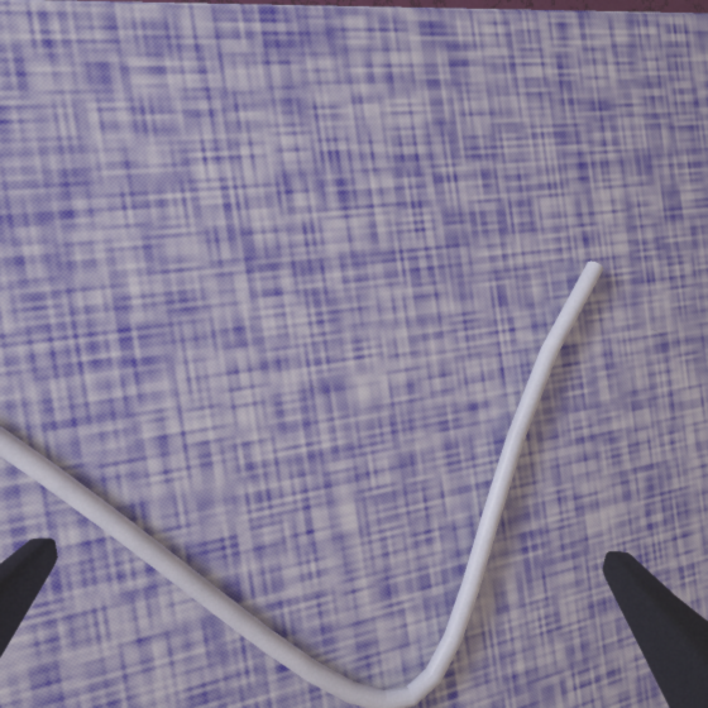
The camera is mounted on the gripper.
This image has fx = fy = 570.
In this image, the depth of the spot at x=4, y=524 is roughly 7.1 inches.
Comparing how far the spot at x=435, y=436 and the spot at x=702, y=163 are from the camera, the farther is the spot at x=702, y=163.
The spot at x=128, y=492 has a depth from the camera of 7.5 inches.
